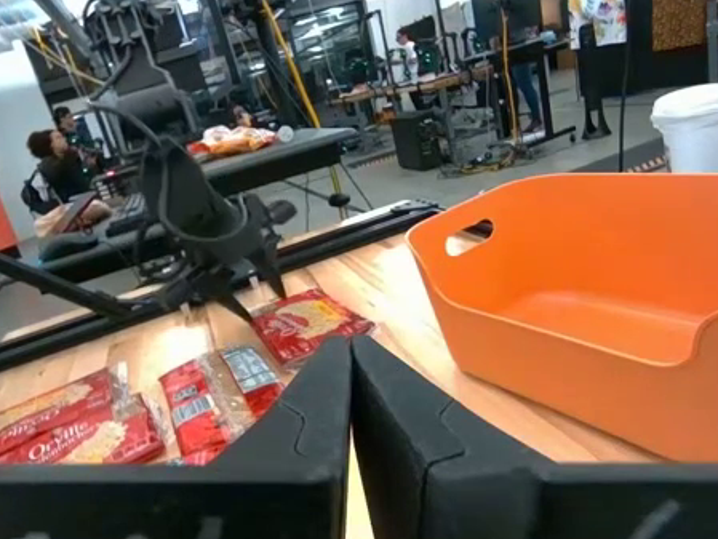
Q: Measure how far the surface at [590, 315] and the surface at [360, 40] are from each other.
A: 4.638 meters
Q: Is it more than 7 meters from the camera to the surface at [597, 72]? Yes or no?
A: No
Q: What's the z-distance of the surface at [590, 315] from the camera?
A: 0.474 meters
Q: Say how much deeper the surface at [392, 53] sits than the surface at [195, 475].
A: 4.403 meters
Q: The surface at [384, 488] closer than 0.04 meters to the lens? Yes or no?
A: No
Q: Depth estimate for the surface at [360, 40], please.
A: 4.616 meters
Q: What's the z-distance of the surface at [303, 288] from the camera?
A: 0.692 meters
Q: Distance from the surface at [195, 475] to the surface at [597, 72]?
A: 4.730 meters
